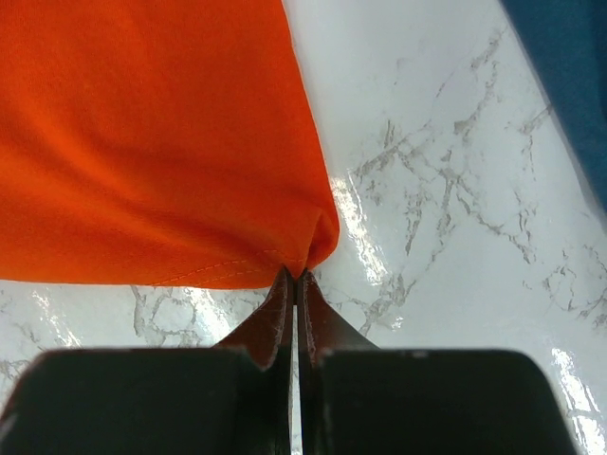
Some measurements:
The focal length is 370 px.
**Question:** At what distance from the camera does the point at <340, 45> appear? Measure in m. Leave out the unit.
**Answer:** 0.14

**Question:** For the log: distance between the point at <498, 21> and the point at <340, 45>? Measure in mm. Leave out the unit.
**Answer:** 61

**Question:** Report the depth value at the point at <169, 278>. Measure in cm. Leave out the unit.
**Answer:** 15

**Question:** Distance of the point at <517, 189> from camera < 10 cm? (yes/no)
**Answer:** no

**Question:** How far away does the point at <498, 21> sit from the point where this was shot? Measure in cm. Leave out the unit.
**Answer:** 14

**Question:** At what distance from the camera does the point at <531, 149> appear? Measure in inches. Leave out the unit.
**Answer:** 6

